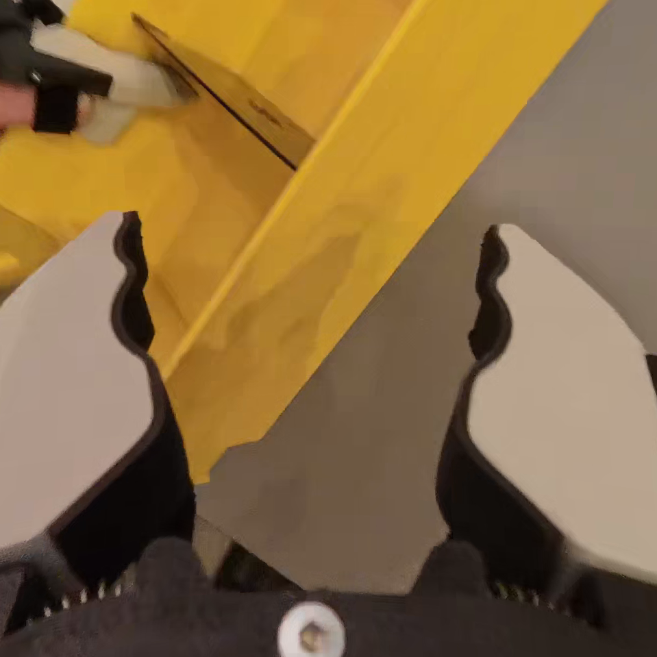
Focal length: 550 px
how far away is the bin at (399, 44) from the camera in this shot
a. 15 cm b. 46 cm c. 32 cm d. 22 cm
=> a
What is the direct line distance between the bin at (399, 44) and the surface at (402, 577)?
a. 46 cm b. 17 cm c. 28 cm d. 10 cm
=> c
i need the depth for the surface at (402, 577)
a. 32 cm b. 8 cm c. 4 cm d. 16 cm
=> a
Would you say the surface at (455, 90) or the surface at (79, 303) is farther from the camera?
a. the surface at (79, 303) b. the surface at (455, 90)
=> b
Distance of the surface at (529, 512) relative to the surface at (497, 279)?
a. 2 cm b. 5 cm c. 8 cm d. 3 cm
=> b
Does the surface at (309, 131) lie farther from the camera than the surface at (403, 374)?
a. No b. Yes
=> a
Along the viewing direction, how far away is the surface at (529, 512)?
a. 31 cm b. 15 cm c. 3 cm d. 7 cm
=> d
How far is the surface at (309, 131) located from the surface at (79, 303)?
a. 24 cm b. 12 cm c. 88 cm d. 46 cm
=> a
